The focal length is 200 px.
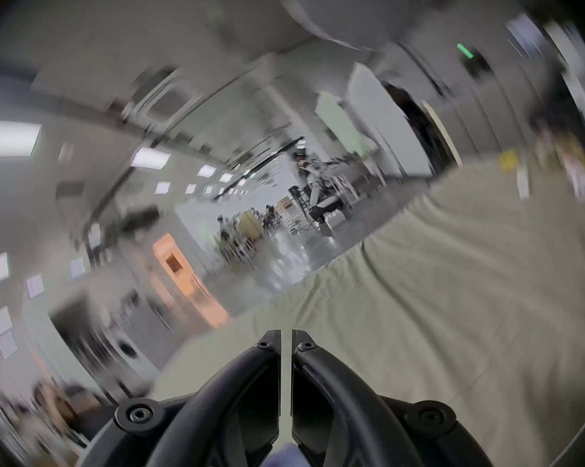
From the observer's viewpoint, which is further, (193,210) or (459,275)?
(193,210)

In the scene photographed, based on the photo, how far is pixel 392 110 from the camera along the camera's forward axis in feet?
7.147

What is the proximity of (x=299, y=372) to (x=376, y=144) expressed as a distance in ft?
13.113

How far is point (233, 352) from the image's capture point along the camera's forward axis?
0.653m

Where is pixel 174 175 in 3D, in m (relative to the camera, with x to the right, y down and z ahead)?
(-4.027, -2.033, 6.092)

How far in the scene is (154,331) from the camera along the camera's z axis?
1.911 m

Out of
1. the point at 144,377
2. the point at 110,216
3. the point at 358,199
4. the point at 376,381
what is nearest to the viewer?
the point at 376,381

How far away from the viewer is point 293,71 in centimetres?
523.9

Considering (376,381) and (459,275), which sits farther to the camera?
(459,275)

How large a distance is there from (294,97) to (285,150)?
6.139 feet

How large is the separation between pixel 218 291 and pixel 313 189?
3038mm

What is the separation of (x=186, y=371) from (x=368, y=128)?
397.1 cm

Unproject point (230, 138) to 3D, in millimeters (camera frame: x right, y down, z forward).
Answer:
(-2115, -3318, 6457)

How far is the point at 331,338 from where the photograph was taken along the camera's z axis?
480mm

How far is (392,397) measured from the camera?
0.244 meters

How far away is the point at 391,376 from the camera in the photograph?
0.935 feet

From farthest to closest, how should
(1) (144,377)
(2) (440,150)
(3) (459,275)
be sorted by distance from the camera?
(2) (440,150) > (1) (144,377) > (3) (459,275)

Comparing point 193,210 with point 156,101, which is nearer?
point 156,101

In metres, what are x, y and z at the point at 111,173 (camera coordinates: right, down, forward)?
(-4.913, -1.737, 3.993)

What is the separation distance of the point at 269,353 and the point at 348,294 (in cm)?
59.7

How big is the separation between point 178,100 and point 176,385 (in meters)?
3.711

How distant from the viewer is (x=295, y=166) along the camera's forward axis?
13.532 feet

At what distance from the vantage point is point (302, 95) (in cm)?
531.2
